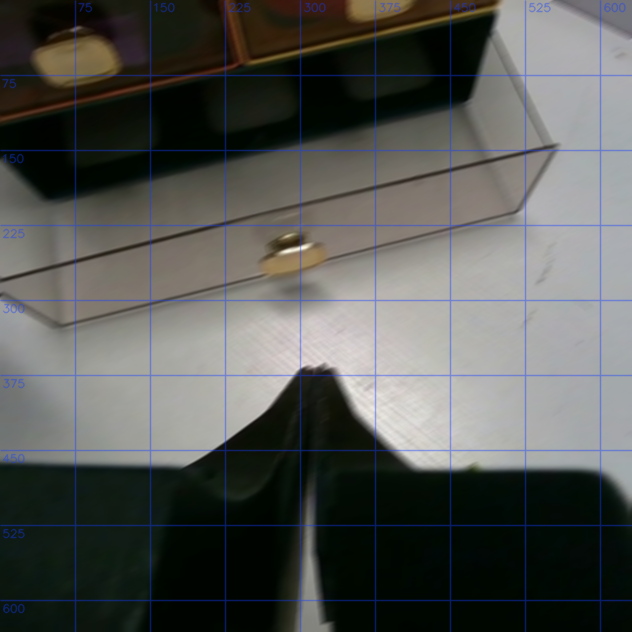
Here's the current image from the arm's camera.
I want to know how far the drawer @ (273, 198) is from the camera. about 37.5 cm
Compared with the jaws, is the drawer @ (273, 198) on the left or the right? left
